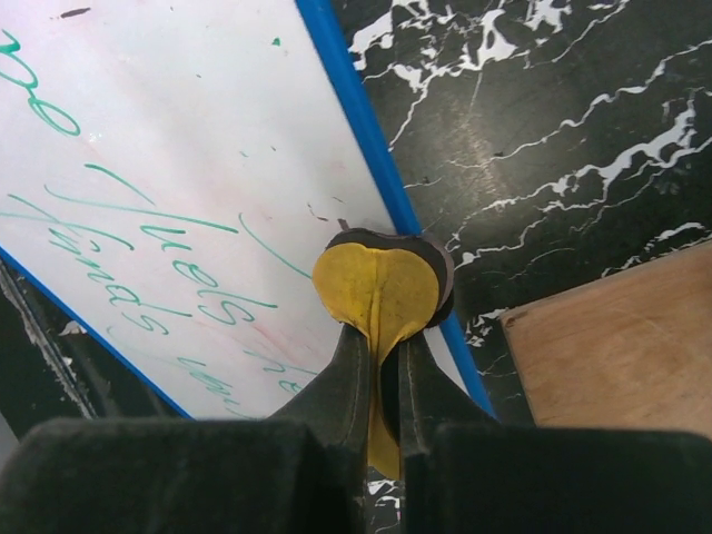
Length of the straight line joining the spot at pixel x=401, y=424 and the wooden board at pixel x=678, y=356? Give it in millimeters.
274 mm
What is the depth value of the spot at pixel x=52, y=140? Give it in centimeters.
16.9 cm
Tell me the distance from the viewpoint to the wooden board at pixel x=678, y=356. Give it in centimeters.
27.4 cm
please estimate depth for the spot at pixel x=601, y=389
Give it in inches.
11.1 in
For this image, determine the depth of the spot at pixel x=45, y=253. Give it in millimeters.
225 mm
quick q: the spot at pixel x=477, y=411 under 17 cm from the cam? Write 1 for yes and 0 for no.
1
